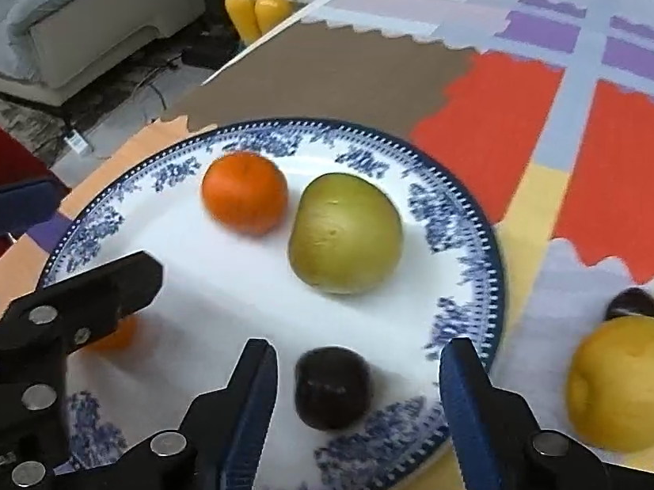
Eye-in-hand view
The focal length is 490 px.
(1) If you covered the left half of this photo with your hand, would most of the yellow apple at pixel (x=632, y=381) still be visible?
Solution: Yes
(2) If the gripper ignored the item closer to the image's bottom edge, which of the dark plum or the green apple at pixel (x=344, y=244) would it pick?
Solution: The green apple
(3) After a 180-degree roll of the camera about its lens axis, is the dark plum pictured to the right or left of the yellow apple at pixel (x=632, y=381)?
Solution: Right
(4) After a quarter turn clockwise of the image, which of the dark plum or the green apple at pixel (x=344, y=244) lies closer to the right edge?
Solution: The green apple
